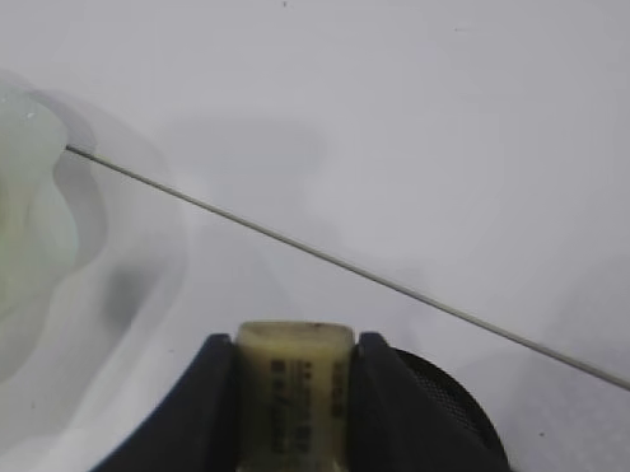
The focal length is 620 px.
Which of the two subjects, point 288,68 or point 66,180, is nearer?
point 66,180

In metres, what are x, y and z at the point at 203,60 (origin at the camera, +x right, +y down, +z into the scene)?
(-0.073, -0.114, 0.403)

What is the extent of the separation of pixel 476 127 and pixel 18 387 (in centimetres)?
28.9

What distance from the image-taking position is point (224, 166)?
0.363 m

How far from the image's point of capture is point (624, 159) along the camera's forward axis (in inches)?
14.76

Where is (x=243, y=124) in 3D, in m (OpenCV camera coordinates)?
(-0.044, -0.069, 0.379)

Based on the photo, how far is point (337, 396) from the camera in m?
0.109

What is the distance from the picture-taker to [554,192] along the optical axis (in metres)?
0.362

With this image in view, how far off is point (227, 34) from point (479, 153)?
18.2 cm

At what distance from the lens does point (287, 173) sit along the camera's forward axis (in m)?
0.362

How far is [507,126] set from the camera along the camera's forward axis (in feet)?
1.260

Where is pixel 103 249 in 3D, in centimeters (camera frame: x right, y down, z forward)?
(-11.3, 0.7, 33.3)

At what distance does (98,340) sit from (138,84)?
16.9cm

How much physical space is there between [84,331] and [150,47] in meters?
0.197

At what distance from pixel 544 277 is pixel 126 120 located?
0.257m

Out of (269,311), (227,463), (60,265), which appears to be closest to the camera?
(227,463)

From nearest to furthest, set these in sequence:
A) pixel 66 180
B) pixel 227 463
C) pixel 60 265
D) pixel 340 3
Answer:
pixel 227 463 < pixel 60 265 < pixel 66 180 < pixel 340 3

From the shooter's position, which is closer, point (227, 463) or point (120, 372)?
point (227, 463)

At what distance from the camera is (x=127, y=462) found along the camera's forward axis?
0.076 meters

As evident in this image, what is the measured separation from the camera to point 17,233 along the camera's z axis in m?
0.319

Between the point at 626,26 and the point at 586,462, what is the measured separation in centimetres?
29.4

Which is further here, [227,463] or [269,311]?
[269,311]

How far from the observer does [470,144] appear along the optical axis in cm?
37.7
